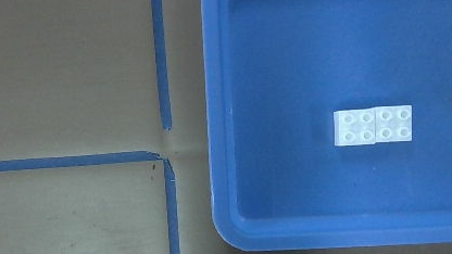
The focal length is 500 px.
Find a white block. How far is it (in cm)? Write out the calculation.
Pixel: (353, 126)
Opposite edges: (335, 128), (375, 126)
Apparent size = √((375 − 335)² + (128 − 126)²) = 40 px
Actual size ≈ 3.6 cm
Depth = focal length × actual size ÷ apparent size = 500 × 3.6 ÷ 40 = 45.0 cm
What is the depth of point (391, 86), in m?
0.470
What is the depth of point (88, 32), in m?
0.478
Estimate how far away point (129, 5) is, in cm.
47.4
